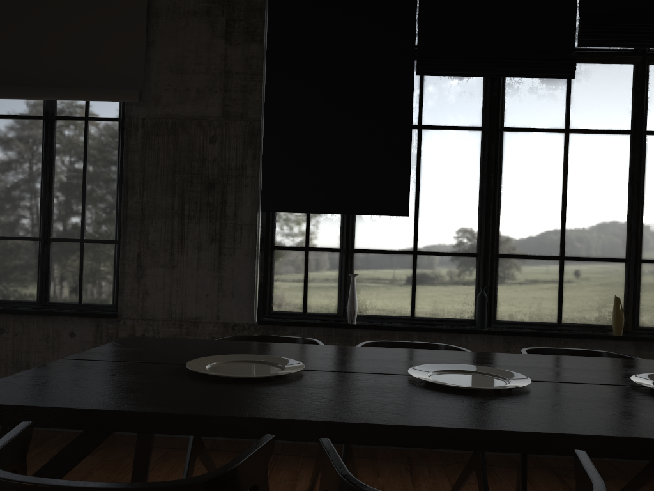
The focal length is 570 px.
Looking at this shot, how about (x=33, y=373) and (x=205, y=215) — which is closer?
(x=33, y=373)

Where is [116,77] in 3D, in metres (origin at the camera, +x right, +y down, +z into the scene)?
(-1.73, -1.53, 4.64)

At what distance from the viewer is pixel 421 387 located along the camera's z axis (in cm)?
232

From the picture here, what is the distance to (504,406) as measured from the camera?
81.1 inches

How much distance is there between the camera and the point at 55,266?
4.83m

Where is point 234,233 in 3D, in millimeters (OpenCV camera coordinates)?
(-763, -247, 4646)

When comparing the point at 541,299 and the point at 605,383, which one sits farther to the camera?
the point at 541,299

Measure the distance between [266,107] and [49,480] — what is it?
381 centimetres

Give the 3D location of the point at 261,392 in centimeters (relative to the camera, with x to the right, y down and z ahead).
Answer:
(-25, 48, 213)

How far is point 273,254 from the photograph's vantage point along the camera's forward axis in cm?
473

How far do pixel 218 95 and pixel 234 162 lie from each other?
0.57m

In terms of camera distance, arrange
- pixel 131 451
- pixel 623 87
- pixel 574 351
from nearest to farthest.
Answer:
pixel 574 351
pixel 131 451
pixel 623 87

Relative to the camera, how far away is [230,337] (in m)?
3.71

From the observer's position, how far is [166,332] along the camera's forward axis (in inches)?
184

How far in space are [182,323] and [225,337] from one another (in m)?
1.14

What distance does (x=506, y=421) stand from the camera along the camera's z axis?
6.09 ft

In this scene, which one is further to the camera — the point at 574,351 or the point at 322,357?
the point at 574,351

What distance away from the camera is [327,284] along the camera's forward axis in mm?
4712

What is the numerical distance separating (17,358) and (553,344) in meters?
4.41

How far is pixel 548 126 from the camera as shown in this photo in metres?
4.61

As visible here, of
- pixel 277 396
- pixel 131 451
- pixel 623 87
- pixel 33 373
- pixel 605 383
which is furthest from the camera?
pixel 623 87

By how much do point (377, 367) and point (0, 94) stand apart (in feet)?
12.9

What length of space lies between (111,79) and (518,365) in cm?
383
